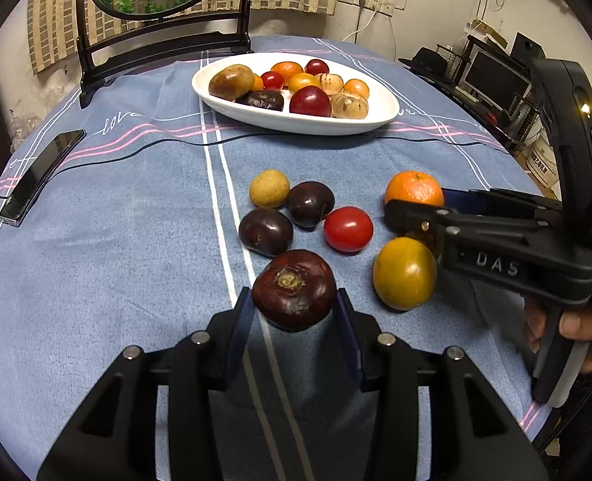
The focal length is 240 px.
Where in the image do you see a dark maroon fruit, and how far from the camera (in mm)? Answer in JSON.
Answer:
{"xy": [295, 287], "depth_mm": 112}

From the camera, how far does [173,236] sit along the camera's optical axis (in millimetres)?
139

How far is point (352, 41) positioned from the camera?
87.6cm

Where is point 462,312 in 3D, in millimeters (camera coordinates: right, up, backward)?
(118, -52, -133)

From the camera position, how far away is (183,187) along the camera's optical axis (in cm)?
16.2

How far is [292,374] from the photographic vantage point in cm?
10.6

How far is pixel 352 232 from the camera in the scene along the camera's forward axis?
0.136 meters

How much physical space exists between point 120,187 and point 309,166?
162 millimetres

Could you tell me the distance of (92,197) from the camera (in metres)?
0.145

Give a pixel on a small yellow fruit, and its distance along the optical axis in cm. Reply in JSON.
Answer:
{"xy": [269, 188], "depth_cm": 15.0}

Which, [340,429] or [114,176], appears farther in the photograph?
[114,176]

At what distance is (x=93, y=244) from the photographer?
12.4 cm

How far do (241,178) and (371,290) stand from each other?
0.123m

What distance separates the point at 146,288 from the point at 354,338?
0.115 meters

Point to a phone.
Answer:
(41, 173)

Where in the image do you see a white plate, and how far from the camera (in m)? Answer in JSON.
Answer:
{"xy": [386, 107], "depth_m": 0.245}

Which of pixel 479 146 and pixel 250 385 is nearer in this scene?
pixel 250 385

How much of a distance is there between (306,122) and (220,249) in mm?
120

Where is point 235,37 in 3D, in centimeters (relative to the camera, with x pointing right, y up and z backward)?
(-12.3, 41.5, -34.5)

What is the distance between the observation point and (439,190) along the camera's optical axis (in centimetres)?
14.6

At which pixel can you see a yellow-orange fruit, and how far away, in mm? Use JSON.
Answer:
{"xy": [405, 274], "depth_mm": 109}

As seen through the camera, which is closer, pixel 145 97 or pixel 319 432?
pixel 319 432

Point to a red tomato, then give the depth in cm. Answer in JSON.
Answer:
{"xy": [348, 229], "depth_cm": 13.6}
